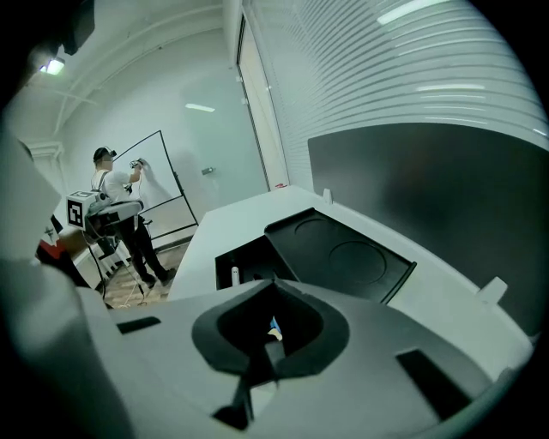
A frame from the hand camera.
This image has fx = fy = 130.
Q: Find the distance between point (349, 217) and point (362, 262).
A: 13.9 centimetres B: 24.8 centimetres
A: B
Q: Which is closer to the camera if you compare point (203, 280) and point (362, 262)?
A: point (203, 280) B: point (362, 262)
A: B
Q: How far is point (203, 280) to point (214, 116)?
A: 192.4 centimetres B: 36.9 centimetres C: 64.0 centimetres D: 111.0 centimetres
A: A
